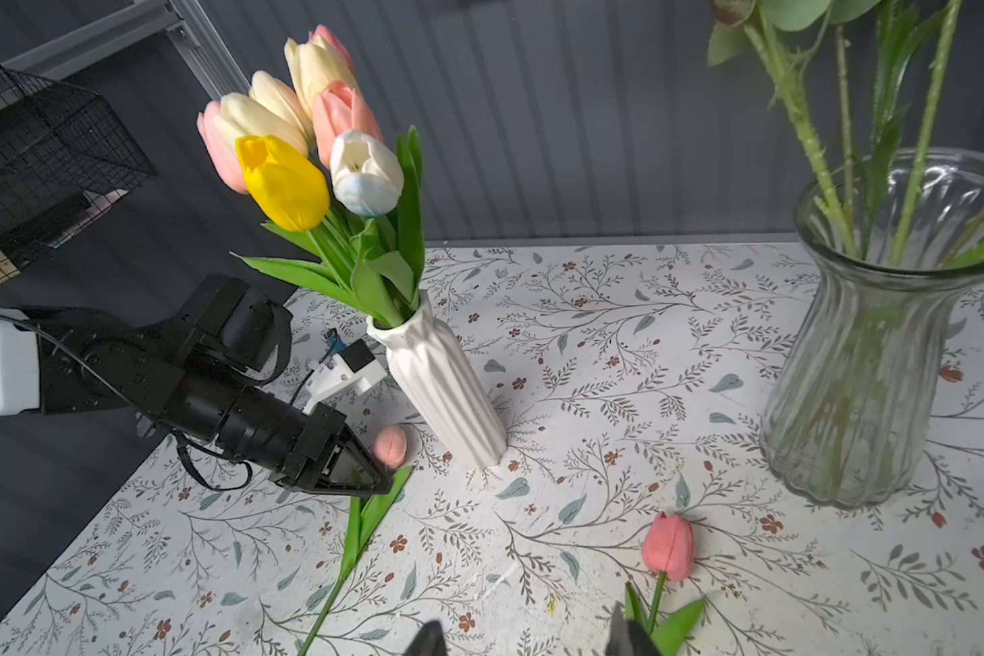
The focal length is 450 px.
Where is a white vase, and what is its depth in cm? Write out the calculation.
Location: (428, 362)
Edge pixels: (411, 402), (472, 368)
Size in the image = √((472 − 411)² + (402 − 368)²) = 70 px
True size ≈ 5.7 cm
Depth = focal length × true size / size in the image = 450 × 5.7 / 70 = 36.6 cm
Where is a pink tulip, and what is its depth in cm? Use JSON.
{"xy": [671, 539], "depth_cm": 33.1}
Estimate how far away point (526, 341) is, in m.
0.56
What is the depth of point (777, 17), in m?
0.20
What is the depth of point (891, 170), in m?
0.24
